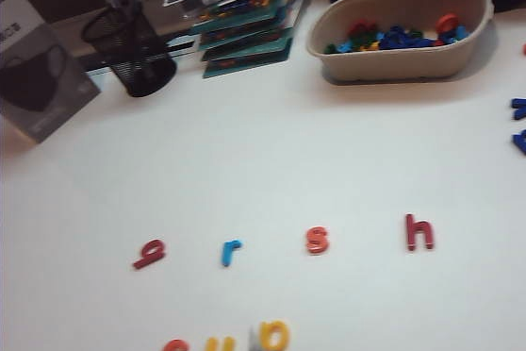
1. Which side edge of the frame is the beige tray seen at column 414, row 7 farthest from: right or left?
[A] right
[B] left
B
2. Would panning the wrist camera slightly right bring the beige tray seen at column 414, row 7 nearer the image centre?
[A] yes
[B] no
A
